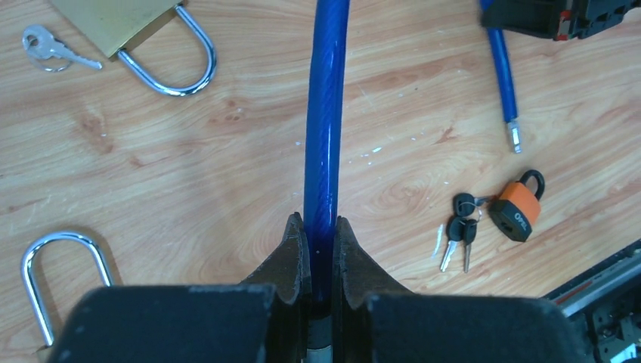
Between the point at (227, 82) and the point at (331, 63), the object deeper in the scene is the point at (227, 82).
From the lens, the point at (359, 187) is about 28.0 cm away.
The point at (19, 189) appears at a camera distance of 20.6 cm.
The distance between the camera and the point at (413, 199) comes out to 29.8 cm.
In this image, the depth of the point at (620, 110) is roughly 38.4 cm.
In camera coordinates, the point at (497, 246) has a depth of 33.2 cm.
